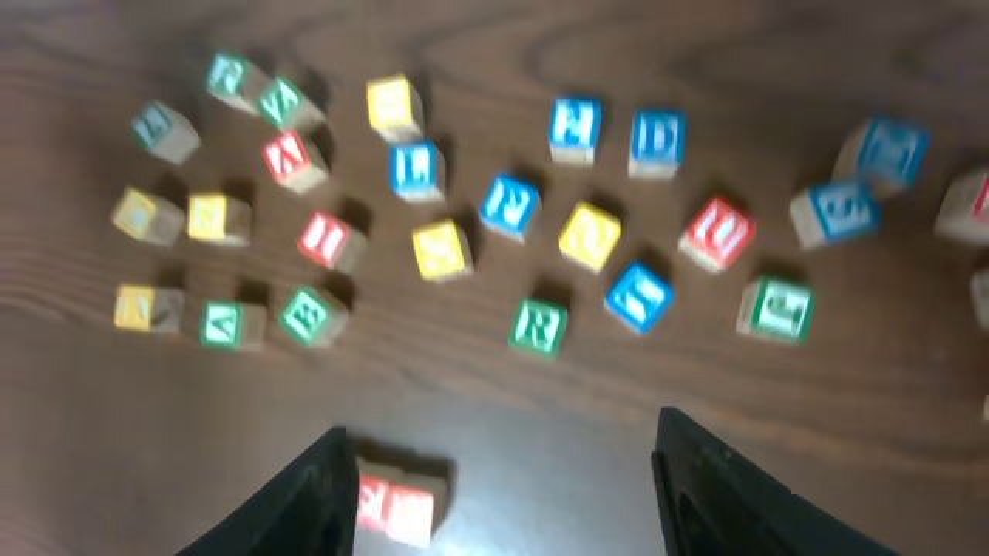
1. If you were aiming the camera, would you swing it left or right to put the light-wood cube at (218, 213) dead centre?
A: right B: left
B: left
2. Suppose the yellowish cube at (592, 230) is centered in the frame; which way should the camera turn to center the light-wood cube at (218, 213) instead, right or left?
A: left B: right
A: left
